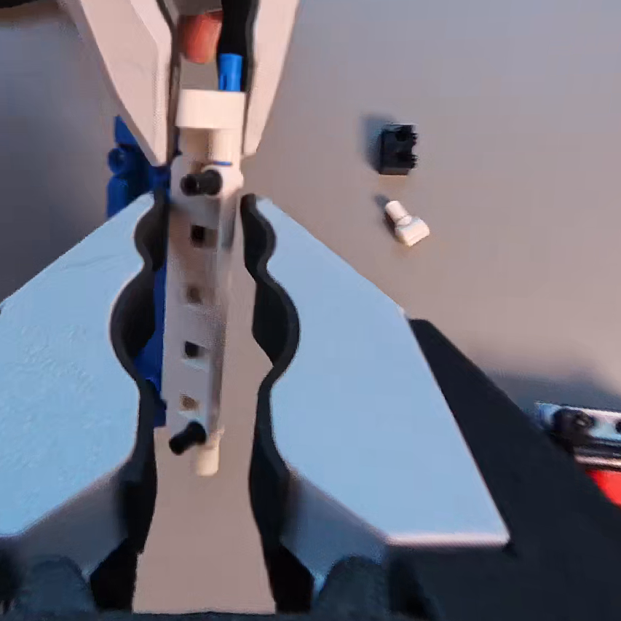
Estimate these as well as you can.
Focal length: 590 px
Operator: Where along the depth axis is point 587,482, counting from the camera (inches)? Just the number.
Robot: 3.1
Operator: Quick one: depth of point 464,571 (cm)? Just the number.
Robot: 6.9
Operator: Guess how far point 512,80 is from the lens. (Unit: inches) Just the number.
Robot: 8.6
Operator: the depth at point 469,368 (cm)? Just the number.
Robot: 9.4
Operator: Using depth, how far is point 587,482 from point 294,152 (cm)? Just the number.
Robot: 15.9
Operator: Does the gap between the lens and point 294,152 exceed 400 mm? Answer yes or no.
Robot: no
